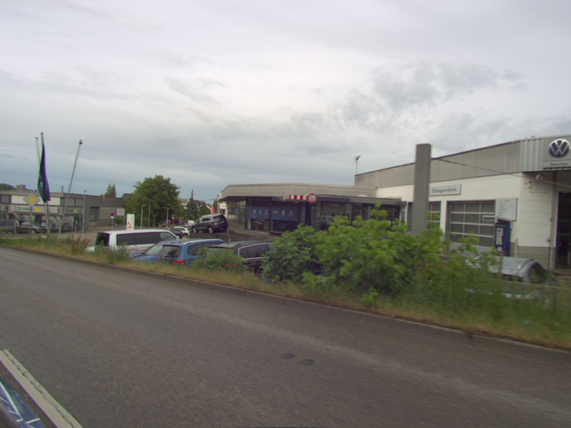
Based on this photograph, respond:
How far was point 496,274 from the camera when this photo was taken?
570cm

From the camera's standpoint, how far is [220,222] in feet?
107

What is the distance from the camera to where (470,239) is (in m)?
6.13

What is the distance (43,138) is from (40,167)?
2769mm

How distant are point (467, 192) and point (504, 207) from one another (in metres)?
2.54

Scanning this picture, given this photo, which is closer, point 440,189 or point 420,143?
point 420,143

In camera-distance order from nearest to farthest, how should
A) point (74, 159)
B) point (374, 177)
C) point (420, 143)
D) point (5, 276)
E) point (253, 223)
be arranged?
point (420, 143) → point (5, 276) → point (74, 159) → point (374, 177) → point (253, 223)

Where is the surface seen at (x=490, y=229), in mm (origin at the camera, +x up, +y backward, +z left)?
(-1081, -26080, -15033)

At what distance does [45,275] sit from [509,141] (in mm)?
18438

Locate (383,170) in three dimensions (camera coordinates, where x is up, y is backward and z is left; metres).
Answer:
(3.26, -27.42, -7.56)

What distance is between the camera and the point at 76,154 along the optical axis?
78.8 ft

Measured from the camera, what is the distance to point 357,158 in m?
32.7

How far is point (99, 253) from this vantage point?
13.0 meters

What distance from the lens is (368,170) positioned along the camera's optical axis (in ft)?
97.8

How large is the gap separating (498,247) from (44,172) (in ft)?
81.5

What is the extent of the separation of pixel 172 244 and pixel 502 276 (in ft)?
35.3

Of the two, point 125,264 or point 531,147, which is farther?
point 531,147

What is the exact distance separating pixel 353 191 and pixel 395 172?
12.2ft

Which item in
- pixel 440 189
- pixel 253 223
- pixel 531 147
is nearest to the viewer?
pixel 531 147

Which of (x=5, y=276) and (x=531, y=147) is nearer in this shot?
(x=5, y=276)

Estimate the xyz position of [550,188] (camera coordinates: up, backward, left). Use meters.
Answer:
(1.14, -15.94, -11.92)

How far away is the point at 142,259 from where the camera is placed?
12.1 m

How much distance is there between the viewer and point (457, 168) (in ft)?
64.0
